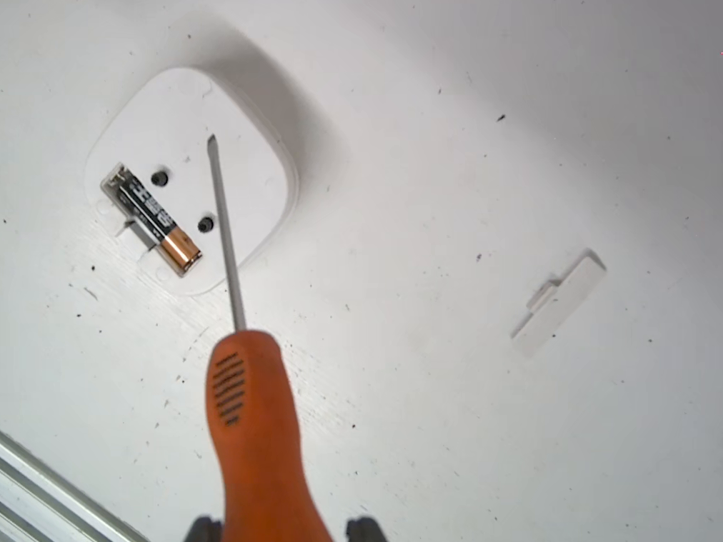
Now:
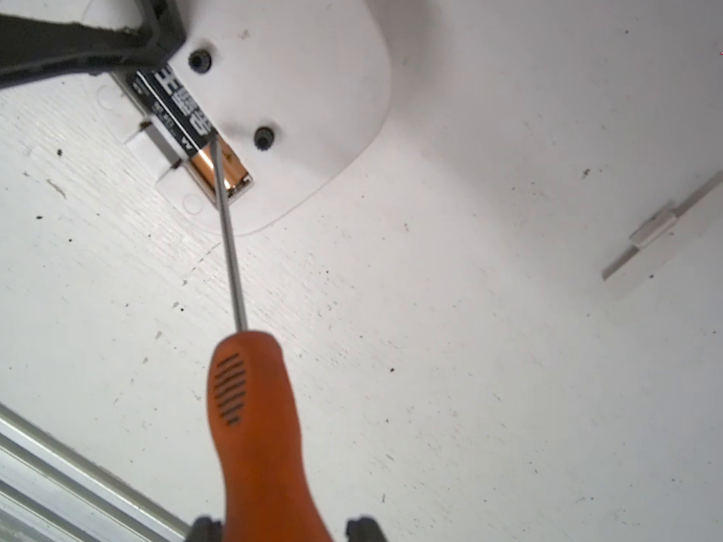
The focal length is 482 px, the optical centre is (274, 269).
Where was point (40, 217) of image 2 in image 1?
[79, 315]
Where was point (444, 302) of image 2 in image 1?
[386, 366]
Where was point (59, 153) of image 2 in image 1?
[93, 268]
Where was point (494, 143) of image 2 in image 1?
[402, 240]
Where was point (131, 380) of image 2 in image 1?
[146, 442]
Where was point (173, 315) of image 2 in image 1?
[177, 386]
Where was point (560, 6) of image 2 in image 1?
[431, 143]
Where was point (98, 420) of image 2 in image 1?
[122, 478]
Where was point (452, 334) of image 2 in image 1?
[397, 393]
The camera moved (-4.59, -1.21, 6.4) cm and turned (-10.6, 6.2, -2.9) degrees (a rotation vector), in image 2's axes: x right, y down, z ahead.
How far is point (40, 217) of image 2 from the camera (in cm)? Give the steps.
In image 1: (79, 315)
Lens distortion: small
Without the rotation = (79, 315) rotated by (10.6, -6.2, 2.9) degrees = (15, 214)
Parallax in x = 15 - 40 = -25 px
Pixels from centre = 15 - 274 = -259 px
Depth = (focal length × move right - pixels from centre × move ahead) / parallax = (482 × (-4.59) - (-259) × 6.4) / (-25) = (-2212.38 - (-1657.6)) / (-25) = -554.78 / (-25) = 22.2 cm
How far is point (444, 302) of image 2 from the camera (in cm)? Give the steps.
In image 1: (386, 366)
Lens distortion: small
Without the rotation = (386, 366) rotated by (10.6, -6.2, 2.9) degrees = (328, 279)
Parallax in x = 328 - 444 = -116 px
Pixels from centre = 328 - 274 = 54 px
Depth = (focal length × move right - pixels from centre × move ahead) / parallax = (482 × (-4.59) - 54 × 6.4) / (-116) = (-2212.38 - 345.6) / (-116) = -2557.98 / (-116) = 22.1 cm
